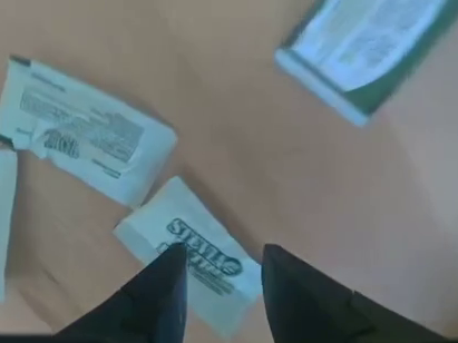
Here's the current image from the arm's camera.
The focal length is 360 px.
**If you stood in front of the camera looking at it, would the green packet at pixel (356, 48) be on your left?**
yes

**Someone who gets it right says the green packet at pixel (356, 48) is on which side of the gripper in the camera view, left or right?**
right

